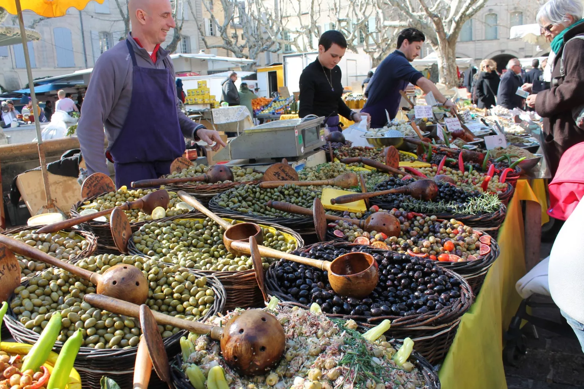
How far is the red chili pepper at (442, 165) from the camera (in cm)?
352.1
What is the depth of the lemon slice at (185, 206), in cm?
243.6
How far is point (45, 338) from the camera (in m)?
1.177
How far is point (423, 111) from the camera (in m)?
5.227
